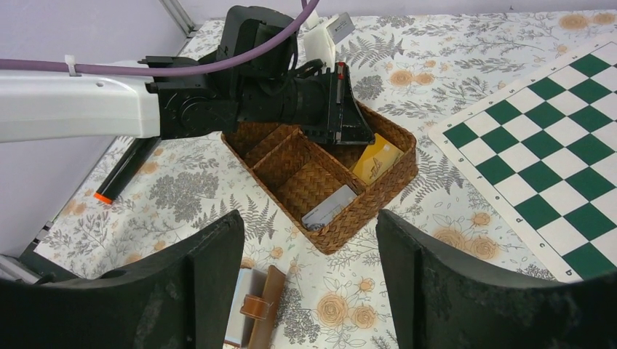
Query: To close up the space between the gripper and the yellow-gold credit card at [382, 154], which way should the gripper move sideways?
Result: right
Query: Camera directions only: what left/right, up/down and forward/back move takes the yellow-gold credit card at [382, 154] to the woven basket at [300, 171]? Measure in millimetres. Positive means right and down and forward.
Result: [-120, +23, +69]
